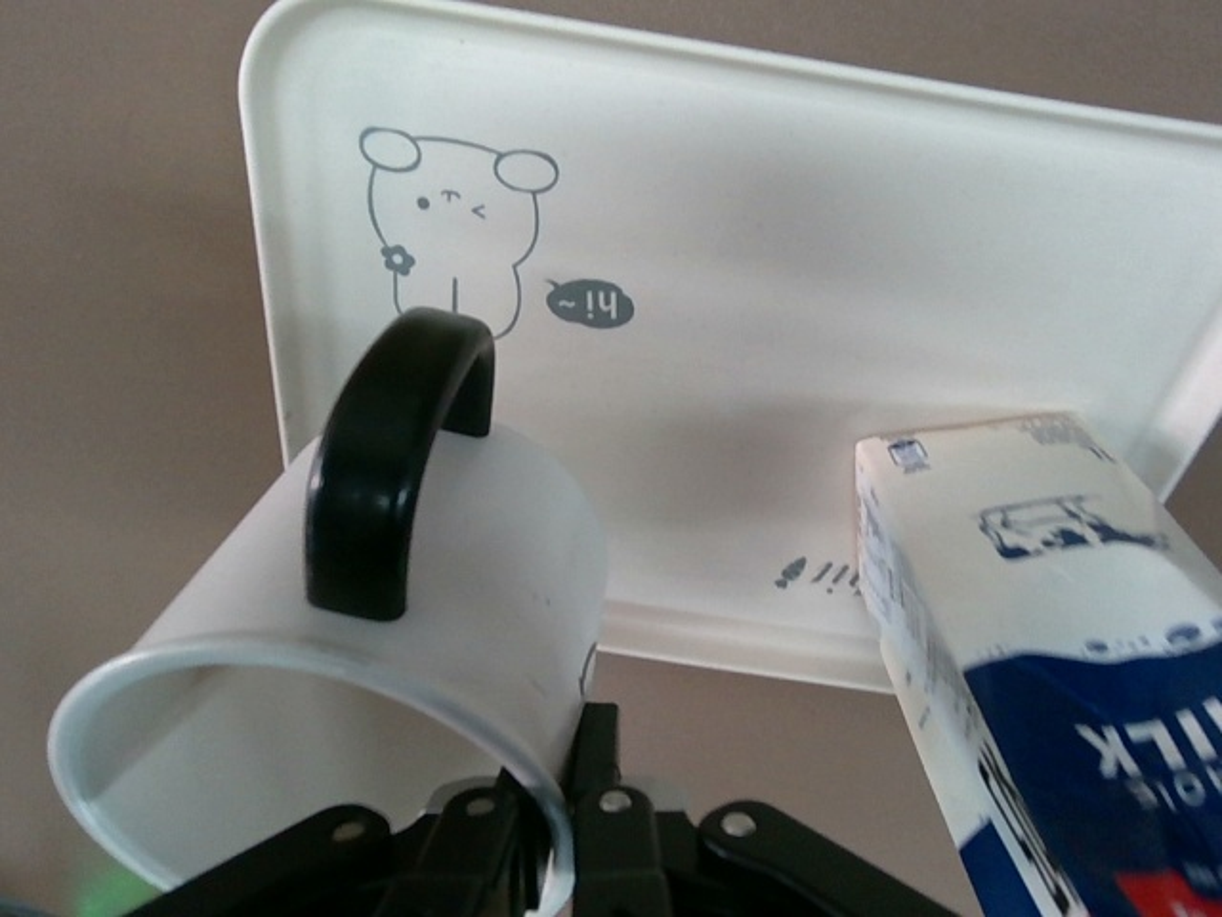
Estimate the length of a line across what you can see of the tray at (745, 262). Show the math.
Physical size ≈ 22.0 cm
Opposite edges: (662, 658), (761, 53)
Apparent size = √((761 - 662)² + (658 - 53)²) = 613 px
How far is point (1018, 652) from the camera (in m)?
0.162
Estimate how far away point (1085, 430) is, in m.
0.231
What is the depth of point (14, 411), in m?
0.278
